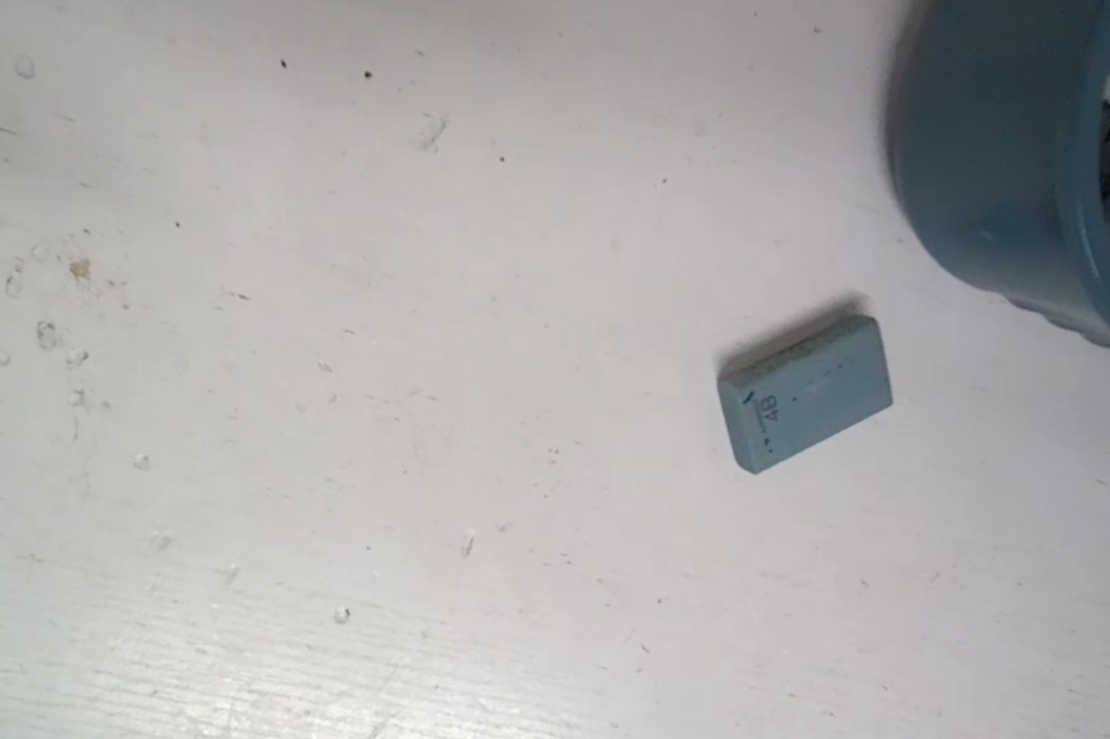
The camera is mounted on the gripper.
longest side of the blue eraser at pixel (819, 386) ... 47 millimetres.
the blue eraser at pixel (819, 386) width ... 26 millimetres.
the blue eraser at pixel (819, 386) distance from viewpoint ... 224 millimetres.
